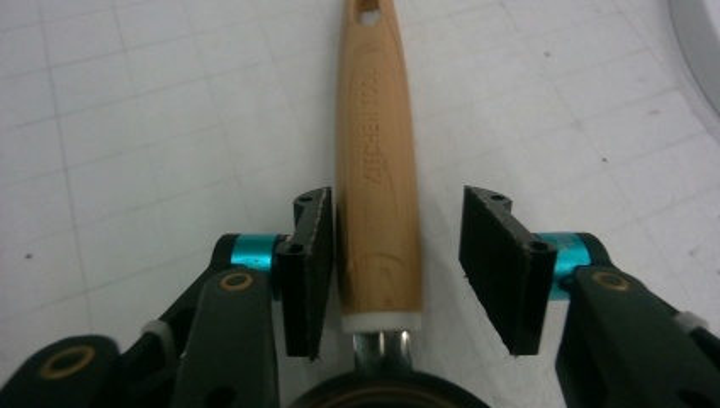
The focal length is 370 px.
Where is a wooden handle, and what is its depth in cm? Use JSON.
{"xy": [379, 230], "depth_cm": 9.2}
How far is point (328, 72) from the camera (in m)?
0.130
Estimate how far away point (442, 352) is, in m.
0.102
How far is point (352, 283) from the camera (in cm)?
8.4
